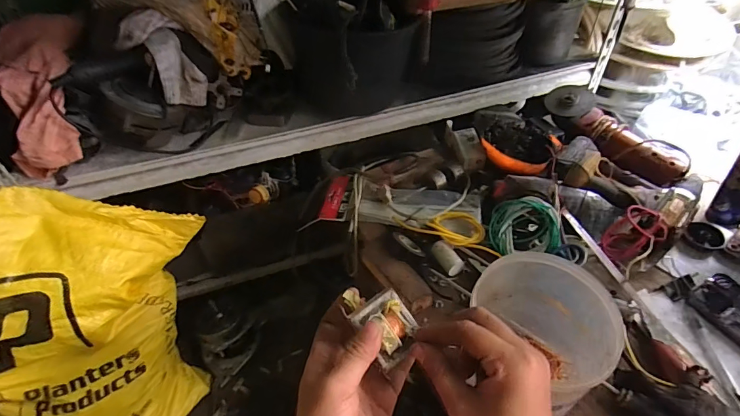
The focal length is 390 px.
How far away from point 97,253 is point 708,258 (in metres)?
0.919

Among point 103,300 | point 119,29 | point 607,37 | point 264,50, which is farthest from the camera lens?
point 607,37

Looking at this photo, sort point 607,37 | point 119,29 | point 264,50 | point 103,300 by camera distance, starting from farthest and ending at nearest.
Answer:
point 607,37
point 264,50
point 119,29
point 103,300

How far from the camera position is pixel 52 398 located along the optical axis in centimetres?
58.5

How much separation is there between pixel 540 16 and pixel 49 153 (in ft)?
3.000

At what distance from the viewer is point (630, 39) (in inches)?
35.11

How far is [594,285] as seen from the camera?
386mm

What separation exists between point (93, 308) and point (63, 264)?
7.2cm

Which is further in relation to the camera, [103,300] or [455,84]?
[455,84]

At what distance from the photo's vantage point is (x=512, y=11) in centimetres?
75.5

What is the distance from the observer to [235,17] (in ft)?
2.261

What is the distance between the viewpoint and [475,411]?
0.814ft

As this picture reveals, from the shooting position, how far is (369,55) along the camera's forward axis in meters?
0.699

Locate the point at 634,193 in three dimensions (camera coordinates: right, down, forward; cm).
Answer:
(43.4, -2.4, 64.9)

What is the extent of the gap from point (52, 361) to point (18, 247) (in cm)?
18.3

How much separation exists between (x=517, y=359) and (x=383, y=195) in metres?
0.451

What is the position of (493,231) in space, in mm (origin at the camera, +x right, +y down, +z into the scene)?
(189, 36, 606)

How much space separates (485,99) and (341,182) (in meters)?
0.375

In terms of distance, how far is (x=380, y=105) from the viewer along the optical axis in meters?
0.785

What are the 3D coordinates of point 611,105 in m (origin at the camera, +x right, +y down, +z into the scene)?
(0.600, -0.255, 0.982)

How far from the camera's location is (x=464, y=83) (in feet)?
2.679

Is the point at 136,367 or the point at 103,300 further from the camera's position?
the point at 136,367

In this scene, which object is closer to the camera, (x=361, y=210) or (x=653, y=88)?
(x=361, y=210)
